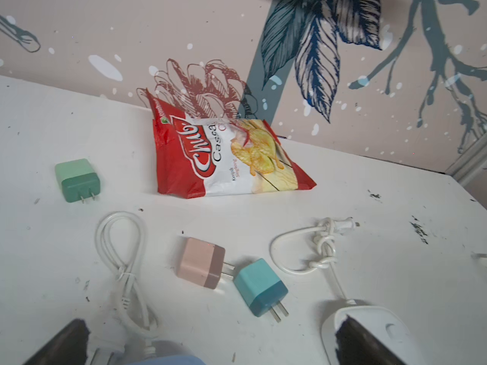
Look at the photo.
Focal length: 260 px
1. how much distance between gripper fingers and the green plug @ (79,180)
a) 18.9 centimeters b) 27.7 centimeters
b
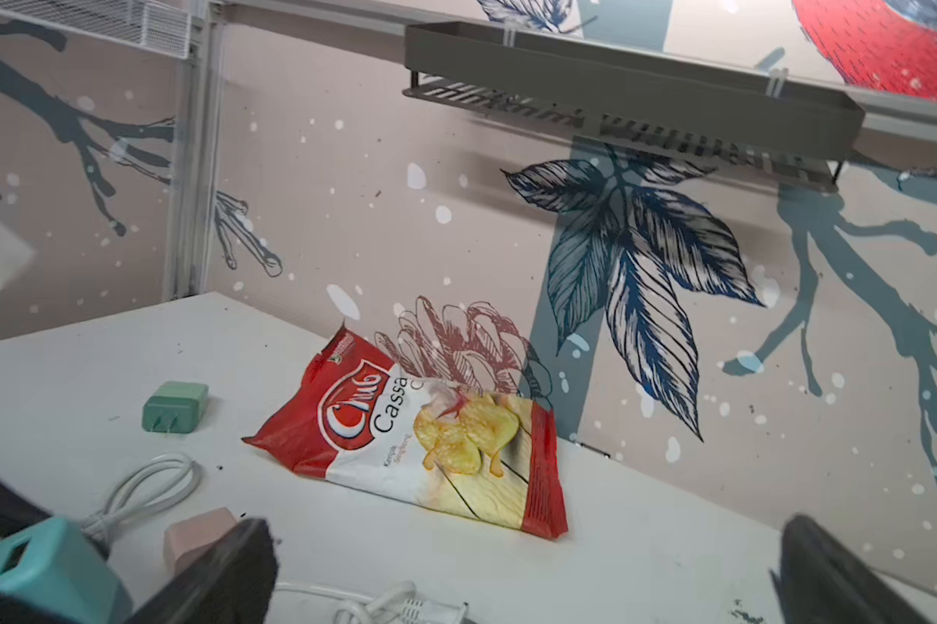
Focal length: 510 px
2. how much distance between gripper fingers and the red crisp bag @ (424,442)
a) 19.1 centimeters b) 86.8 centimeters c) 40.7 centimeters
c
